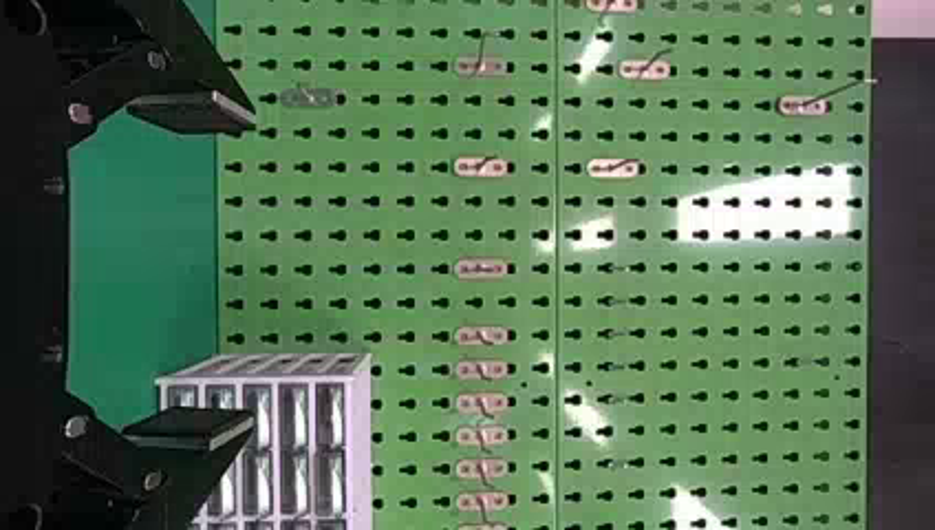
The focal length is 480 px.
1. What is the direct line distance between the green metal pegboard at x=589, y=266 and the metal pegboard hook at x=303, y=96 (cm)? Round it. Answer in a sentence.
The straight-line distance between the green metal pegboard at x=589, y=266 and the metal pegboard hook at x=303, y=96 is 48 cm.
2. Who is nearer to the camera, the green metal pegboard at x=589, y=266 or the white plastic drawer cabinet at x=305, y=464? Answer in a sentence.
In this photo, of the green metal pegboard at x=589, y=266 and the white plastic drawer cabinet at x=305, y=464, the one closer to the camera is the white plastic drawer cabinet.
